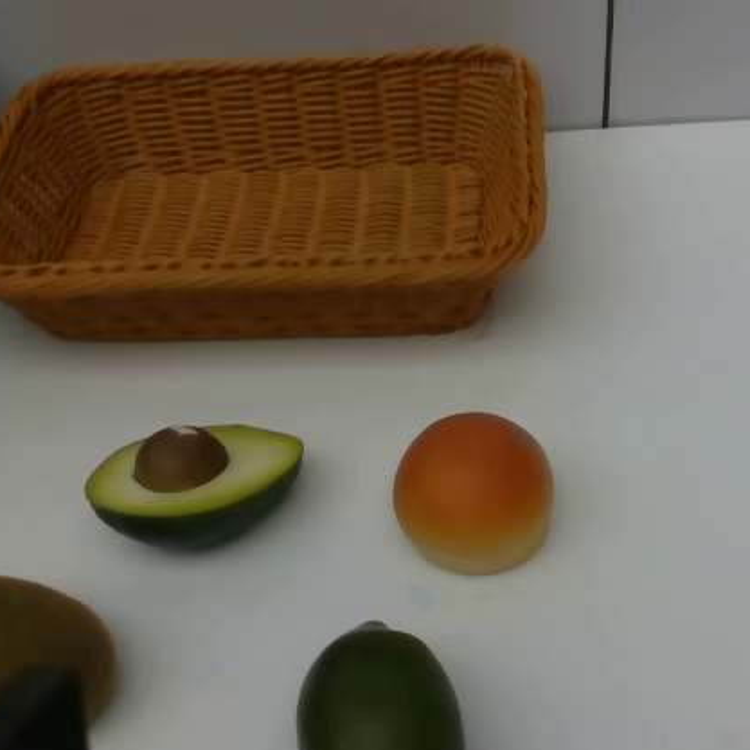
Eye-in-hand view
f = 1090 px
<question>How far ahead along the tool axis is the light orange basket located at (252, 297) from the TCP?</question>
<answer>Approximately 41.1 centimeters.</answer>
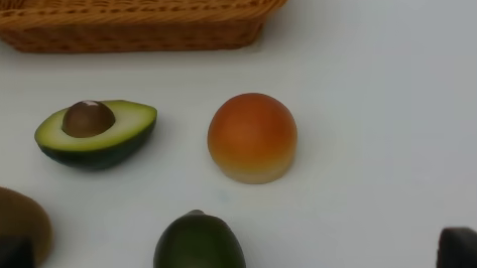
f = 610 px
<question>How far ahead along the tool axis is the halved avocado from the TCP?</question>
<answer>Approximately 31.0 centimeters.</answer>
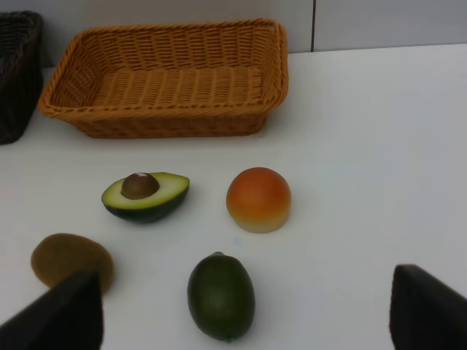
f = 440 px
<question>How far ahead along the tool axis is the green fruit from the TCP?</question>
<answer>Approximately 18.8 centimeters.</answer>
